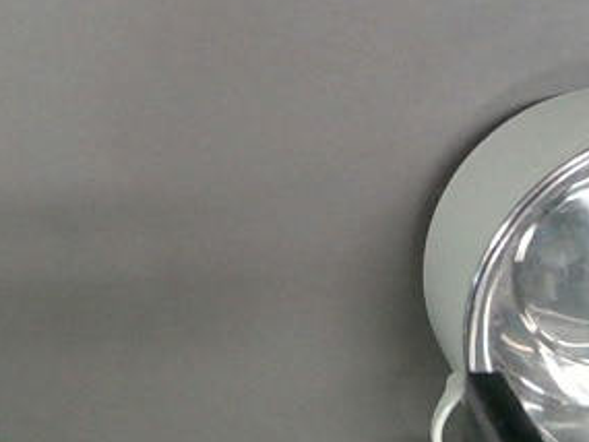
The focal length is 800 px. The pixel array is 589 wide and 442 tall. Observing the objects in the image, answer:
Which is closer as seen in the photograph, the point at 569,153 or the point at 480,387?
the point at 480,387

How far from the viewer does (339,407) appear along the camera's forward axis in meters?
0.618

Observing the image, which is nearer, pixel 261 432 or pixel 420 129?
pixel 420 129

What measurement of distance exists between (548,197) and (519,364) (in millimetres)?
156

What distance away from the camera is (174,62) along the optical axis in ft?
1.748

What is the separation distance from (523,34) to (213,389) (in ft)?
1.110

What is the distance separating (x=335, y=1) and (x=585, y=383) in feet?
1.011

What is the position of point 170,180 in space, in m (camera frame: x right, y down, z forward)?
(-0.087, -0.029, 0.559)

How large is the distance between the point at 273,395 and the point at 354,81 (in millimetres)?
241

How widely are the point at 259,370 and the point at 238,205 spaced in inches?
5.03

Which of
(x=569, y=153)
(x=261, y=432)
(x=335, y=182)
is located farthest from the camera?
(x=261, y=432)

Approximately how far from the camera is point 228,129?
549 millimetres

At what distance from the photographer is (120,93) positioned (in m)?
0.538

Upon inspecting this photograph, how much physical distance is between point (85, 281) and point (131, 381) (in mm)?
84

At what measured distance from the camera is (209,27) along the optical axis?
0.526 meters

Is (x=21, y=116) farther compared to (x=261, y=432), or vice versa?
(x=261, y=432)

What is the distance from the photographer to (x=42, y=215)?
0.564 meters

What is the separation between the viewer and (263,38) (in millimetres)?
530

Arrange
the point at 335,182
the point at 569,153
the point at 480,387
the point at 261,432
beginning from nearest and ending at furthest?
the point at 480,387 < the point at 569,153 < the point at 335,182 < the point at 261,432

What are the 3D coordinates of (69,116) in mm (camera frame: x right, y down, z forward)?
(-155, -72, 542)

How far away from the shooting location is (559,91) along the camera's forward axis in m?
0.551

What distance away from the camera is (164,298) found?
23.08 inches

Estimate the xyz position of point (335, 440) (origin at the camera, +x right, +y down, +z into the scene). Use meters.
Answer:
(0.030, 0.163, 0.627)
